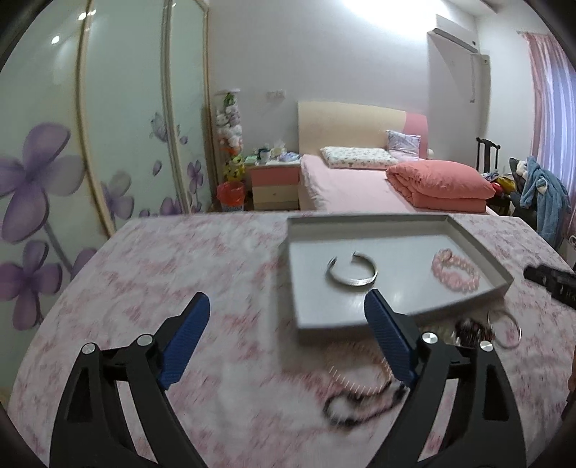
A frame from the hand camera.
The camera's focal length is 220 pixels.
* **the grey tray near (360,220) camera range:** 14 inches.
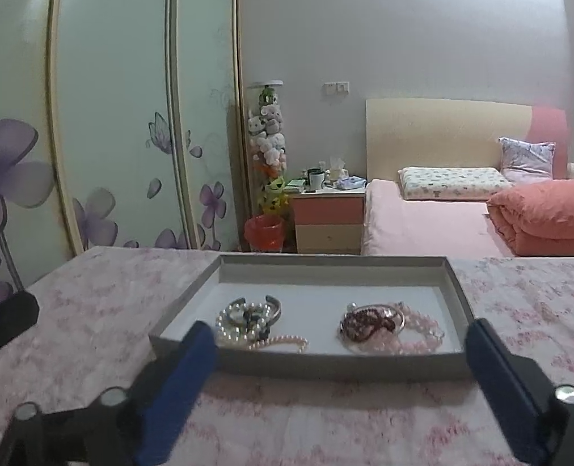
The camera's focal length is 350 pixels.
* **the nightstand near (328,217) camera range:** 85 inches.
